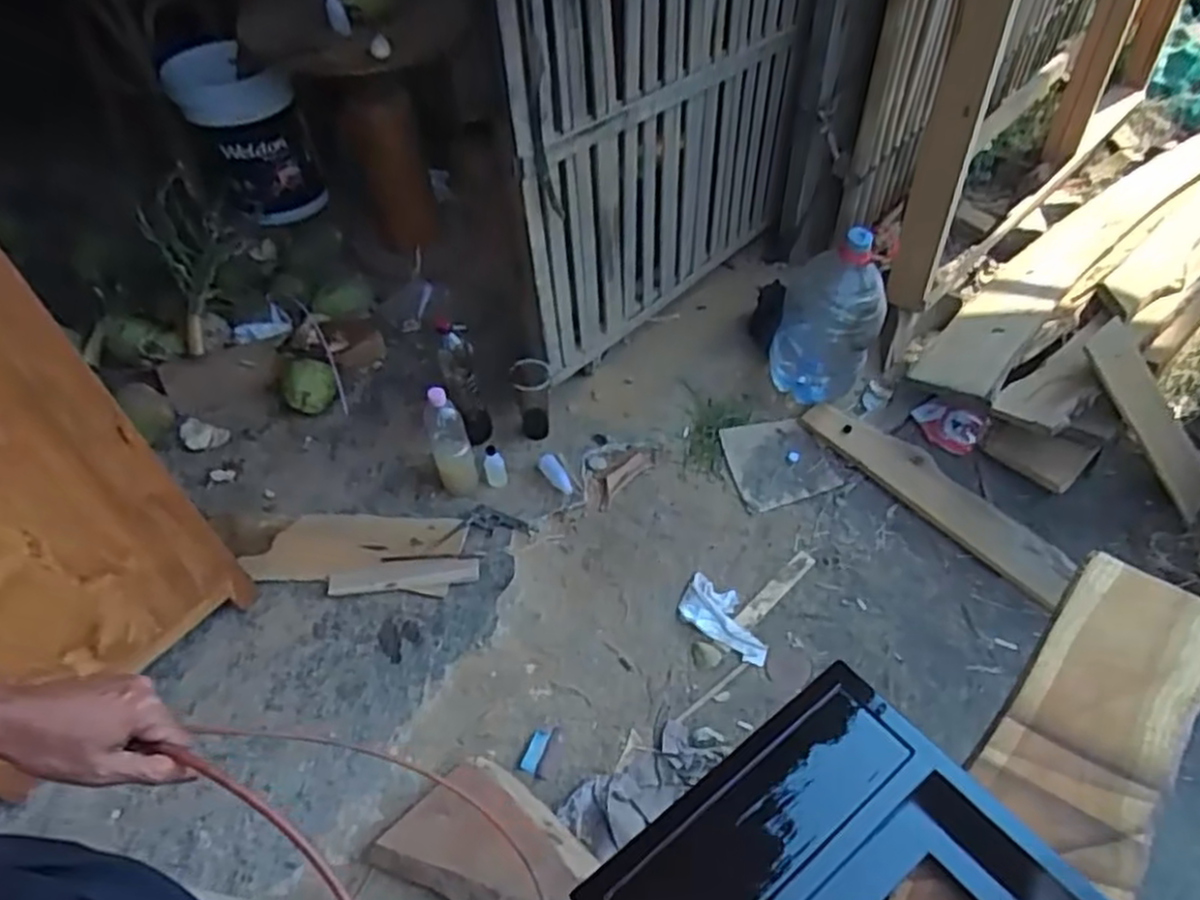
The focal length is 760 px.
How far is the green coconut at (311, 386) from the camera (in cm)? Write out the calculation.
Edge pixels: (307, 356), (307, 416)
Real size ≈ 13.4 cm
Size in pixels = 416 - 356 = 60 px
Depth = focal length * real size / size in pixels = 760 * 13.4 / 60 = 169.7 cm
